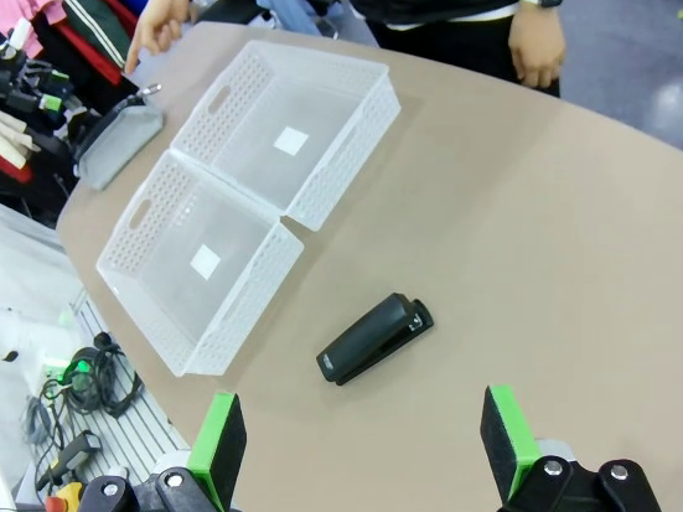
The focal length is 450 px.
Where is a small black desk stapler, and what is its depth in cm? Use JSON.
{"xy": [398, 319], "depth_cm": 41.6}
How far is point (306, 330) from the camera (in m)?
0.505
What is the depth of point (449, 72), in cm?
53.7
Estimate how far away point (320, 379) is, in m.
0.477
